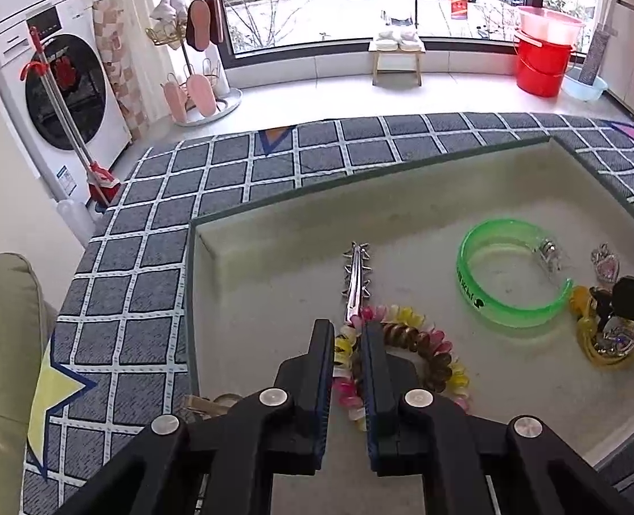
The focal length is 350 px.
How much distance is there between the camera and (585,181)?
0.686ft

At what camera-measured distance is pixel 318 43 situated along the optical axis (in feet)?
5.388

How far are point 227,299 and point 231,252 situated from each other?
3.4cm

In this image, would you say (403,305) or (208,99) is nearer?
(403,305)

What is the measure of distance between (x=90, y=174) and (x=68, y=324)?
1.040 m

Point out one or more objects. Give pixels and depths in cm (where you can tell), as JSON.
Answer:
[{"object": "silver spiked hair clip", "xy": [357, 275], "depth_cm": 20.5}, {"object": "washing machine", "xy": [87, 92], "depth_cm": 118.1}, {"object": "wooden clip", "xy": [206, 404]}, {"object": "brown coil", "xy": [403, 351]}]

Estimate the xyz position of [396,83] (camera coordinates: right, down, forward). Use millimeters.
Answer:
(395, -893, 1611)

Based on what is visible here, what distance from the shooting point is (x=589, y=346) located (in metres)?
0.149

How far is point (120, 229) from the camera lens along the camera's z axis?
0.273 meters

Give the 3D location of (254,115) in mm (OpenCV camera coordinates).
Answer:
(-308, -667, 1550)

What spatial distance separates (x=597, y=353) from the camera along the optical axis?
14.5 centimetres

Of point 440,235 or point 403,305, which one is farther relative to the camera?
point 440,235

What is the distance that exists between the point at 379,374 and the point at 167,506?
6.1 cm

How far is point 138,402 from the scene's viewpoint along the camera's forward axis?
17.6 cm

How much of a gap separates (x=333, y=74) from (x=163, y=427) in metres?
1.963

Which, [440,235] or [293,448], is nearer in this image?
[293,448]

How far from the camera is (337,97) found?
155.8 cm

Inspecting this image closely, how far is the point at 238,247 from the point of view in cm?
22.9
